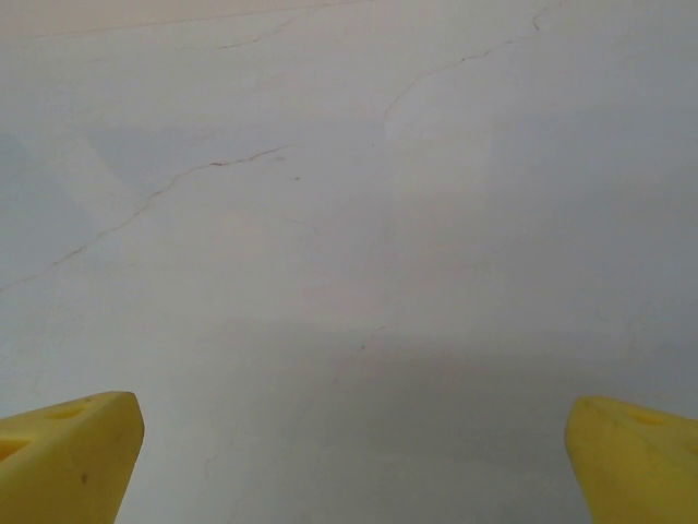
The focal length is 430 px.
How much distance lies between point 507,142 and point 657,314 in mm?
122

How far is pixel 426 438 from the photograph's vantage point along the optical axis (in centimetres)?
15.4

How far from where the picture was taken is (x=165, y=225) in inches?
9.73

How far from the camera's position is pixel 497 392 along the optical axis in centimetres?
16.0

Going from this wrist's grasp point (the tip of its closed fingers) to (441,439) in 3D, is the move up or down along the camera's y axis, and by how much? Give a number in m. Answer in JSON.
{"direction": "down", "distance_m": 0.030}

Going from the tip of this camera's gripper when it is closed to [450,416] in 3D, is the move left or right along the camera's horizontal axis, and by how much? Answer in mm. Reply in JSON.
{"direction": "right", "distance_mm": 37}

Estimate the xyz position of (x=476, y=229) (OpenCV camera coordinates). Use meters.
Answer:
(0.063, -0.016, 0.210)

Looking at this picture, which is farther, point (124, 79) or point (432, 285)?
point (124, 79)

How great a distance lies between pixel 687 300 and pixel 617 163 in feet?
0.277

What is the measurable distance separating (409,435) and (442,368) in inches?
1.14

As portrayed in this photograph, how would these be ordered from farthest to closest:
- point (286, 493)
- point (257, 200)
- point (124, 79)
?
point (124, 79) → point (257, 200) → point (286, 493)

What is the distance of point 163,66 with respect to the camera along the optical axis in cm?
37.8

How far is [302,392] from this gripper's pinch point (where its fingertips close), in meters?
0.083

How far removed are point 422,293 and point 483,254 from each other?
1.39 inches

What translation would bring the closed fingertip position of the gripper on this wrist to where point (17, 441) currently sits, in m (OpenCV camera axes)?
(-0.056, -0.004, -0.023)

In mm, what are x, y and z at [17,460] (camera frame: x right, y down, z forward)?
(-50, 30, 64)

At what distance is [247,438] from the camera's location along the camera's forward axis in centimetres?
16.5

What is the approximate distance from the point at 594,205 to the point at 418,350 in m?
0.116

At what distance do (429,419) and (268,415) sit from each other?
2.45 inches

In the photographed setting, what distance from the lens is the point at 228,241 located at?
23.1 centimetres

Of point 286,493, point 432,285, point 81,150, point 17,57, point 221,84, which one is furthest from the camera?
point 17,57

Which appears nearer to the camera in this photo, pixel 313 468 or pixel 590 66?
pixel 313 468

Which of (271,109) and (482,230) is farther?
(271,109)

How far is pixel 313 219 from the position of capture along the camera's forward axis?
0.231m

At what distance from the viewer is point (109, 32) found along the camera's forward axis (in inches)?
17.63

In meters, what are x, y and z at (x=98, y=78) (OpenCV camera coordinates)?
(-0.224, -0.166, 0.384)

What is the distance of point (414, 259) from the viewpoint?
20.5 cm
